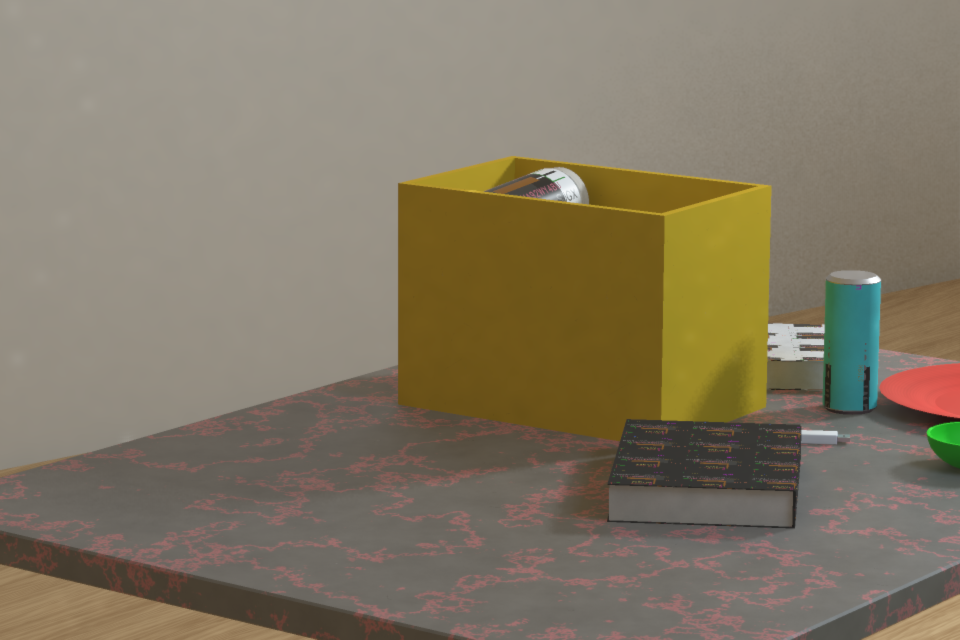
In this picture, how far from the camera is the book seen at [706, 474]?
Around 2.97 meters.

Guess how far the can seen at [851, 342] is from the lens.
About 3.31 meters from the camera.

What distance separates pixel [525, 606] from the camera?
I'd estimate 2.70 meters.

